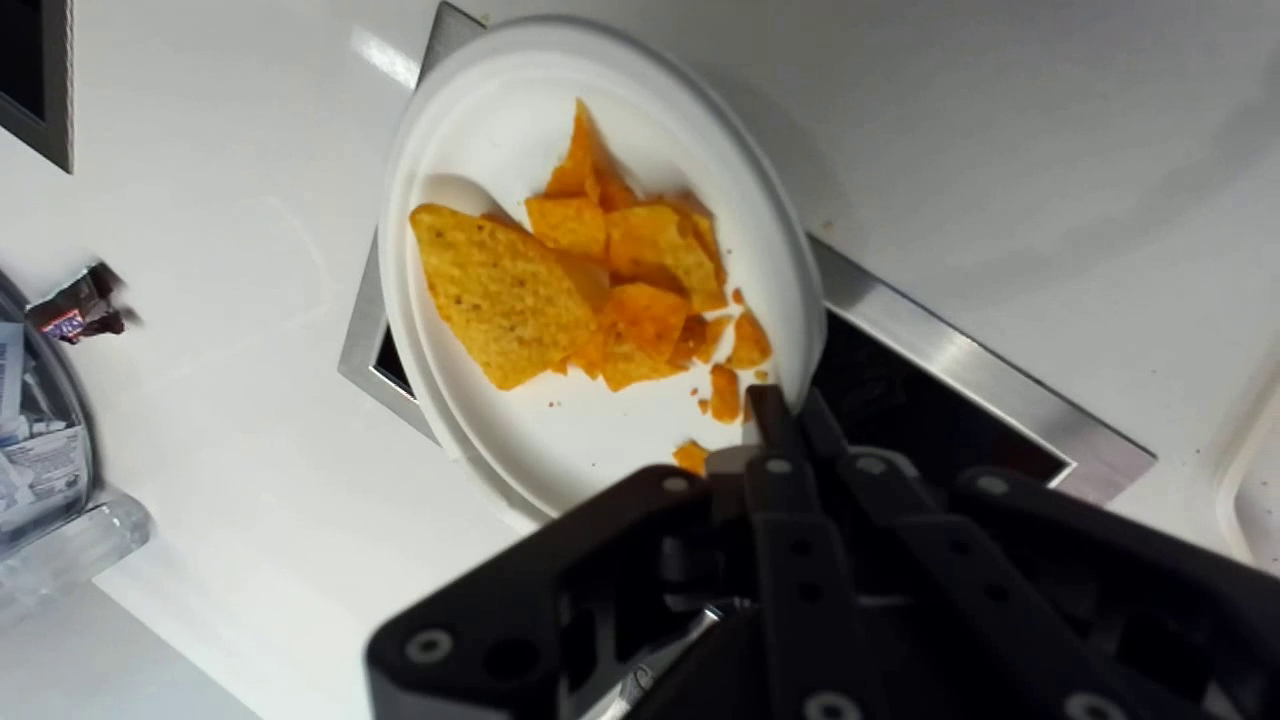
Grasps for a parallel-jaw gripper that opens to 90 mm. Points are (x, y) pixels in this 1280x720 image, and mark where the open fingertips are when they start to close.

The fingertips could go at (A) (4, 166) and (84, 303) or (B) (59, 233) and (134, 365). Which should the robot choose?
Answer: B

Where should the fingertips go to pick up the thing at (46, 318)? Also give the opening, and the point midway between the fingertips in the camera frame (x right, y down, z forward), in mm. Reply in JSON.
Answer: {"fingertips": [[62, 269], [119, 348]], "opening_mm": 52, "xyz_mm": [-317, -31, 421]}

